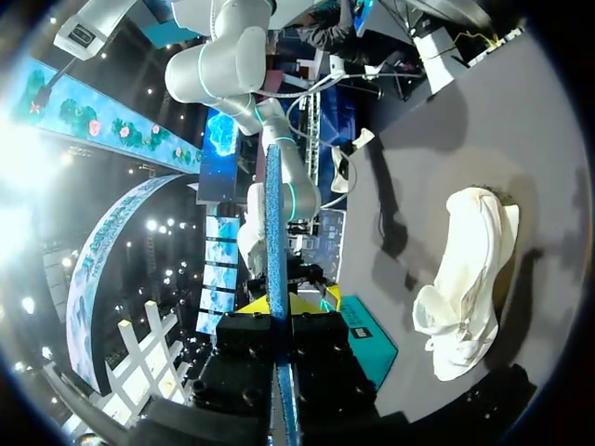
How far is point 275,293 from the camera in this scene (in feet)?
0.285

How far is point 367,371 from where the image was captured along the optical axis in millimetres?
362

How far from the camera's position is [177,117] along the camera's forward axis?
4443 millimetres

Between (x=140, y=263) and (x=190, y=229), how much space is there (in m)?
2.268

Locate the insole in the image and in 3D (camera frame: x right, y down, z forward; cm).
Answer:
(274,224), at (-0.7, 0.1, 9.1)

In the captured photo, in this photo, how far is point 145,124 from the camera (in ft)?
10.765

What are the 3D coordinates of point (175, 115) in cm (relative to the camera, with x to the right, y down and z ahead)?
(-332.6, -307.6, 434.7)

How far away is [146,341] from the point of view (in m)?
3.311

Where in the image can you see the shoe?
[469, 280]

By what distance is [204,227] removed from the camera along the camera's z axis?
21.368ft

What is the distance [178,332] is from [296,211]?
7003 mm

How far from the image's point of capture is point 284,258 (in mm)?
90

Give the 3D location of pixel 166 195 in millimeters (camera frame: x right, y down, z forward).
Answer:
(-3570, -771, 4844)

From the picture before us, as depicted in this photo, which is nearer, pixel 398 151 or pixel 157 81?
pixel 398 151

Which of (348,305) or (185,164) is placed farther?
(185,164)

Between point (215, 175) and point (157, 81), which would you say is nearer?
point (215, 175)

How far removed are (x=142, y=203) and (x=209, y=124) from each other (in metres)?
3.053

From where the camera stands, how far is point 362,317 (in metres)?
0.547

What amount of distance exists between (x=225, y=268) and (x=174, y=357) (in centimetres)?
356.7
